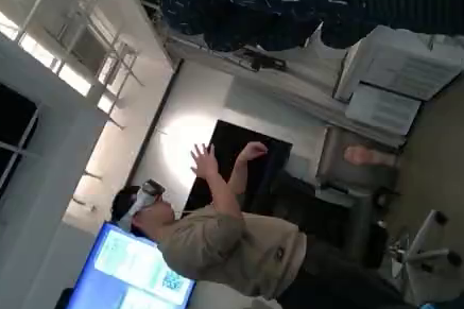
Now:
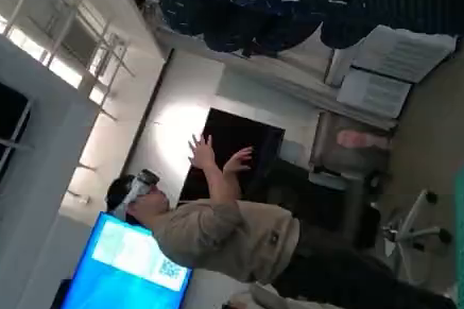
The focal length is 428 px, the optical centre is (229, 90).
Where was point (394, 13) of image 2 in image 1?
on the gripper
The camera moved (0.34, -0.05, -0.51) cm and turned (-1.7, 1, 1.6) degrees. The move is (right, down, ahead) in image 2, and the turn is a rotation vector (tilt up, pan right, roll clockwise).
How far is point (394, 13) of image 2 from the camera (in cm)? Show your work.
Same point in image 1: it moves with the camera, so can't triangulate
Depth ~ 7.7 cm
